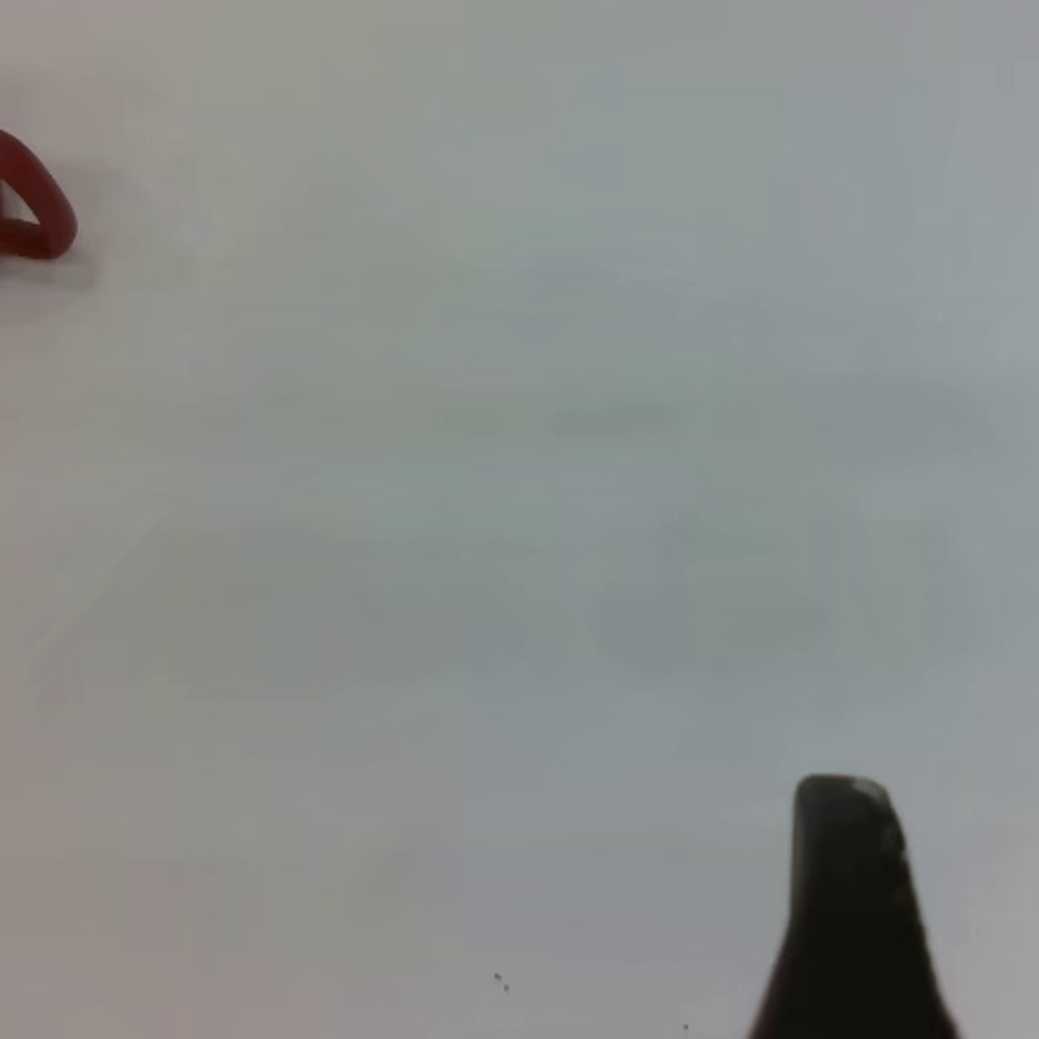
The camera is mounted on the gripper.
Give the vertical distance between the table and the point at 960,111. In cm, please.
0.0 centimeters
